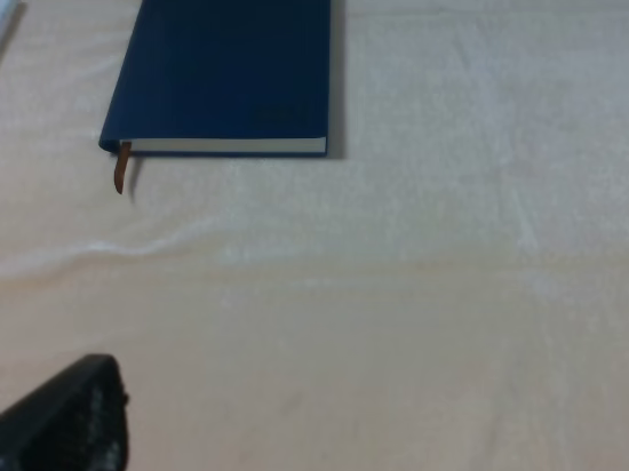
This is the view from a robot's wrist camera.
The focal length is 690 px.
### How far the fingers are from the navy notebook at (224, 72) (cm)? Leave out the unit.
43.9

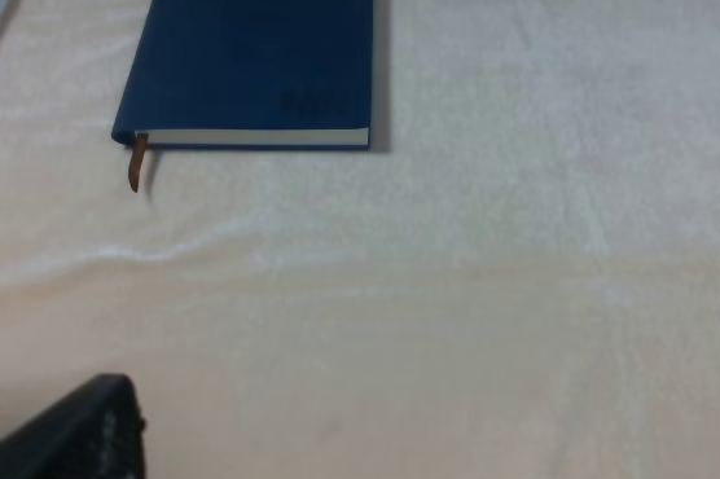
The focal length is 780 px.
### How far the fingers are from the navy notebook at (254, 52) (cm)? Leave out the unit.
44.1

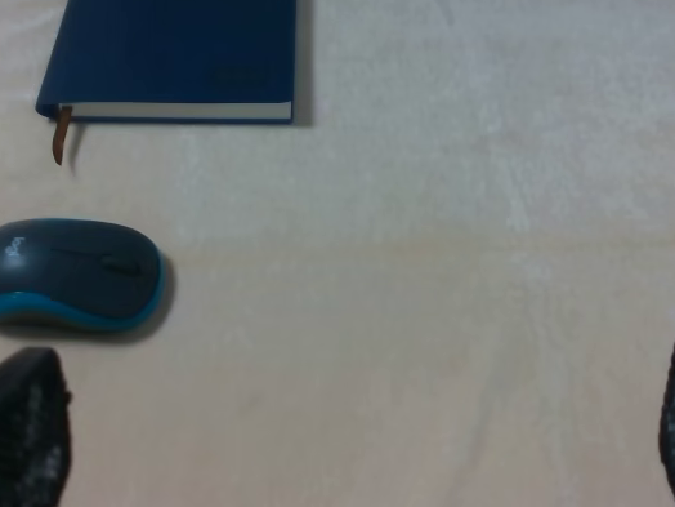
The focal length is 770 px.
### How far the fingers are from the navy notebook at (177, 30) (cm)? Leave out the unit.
43.7

